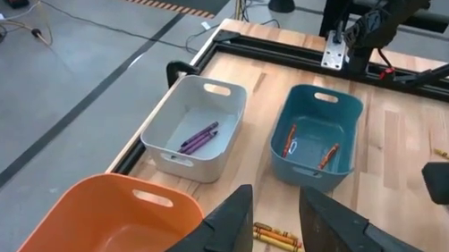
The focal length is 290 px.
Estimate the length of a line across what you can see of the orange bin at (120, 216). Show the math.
Real size ≈ 18.4 cm
Edges: (46, 216), (201, 213)
Apparent size = √((201 - 46)² + (216 - 213)²) = 155 px
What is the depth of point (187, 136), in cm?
58.1
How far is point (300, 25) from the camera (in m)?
2.579
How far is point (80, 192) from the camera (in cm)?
37.2
